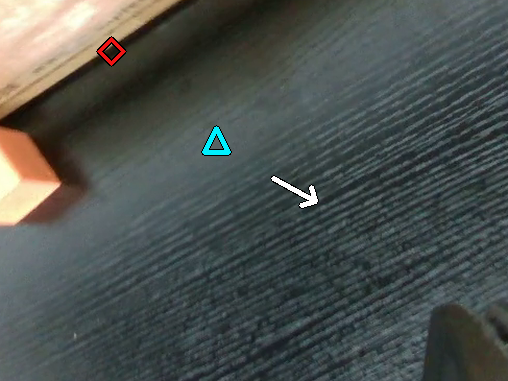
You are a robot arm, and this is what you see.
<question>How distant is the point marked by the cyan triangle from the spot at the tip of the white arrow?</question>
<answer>0.059 meters</answer>
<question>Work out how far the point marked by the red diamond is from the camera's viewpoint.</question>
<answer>0.331 meters</answer>
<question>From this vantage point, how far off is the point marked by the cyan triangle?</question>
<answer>0.313 meters</answer>
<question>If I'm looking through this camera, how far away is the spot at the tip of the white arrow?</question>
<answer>0.298 meters</answer>
